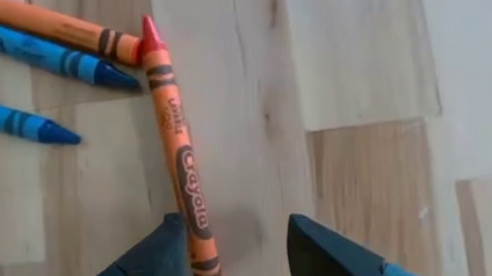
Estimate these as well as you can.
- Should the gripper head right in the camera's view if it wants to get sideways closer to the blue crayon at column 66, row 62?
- no
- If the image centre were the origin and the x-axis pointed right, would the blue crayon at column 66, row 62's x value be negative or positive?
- negative
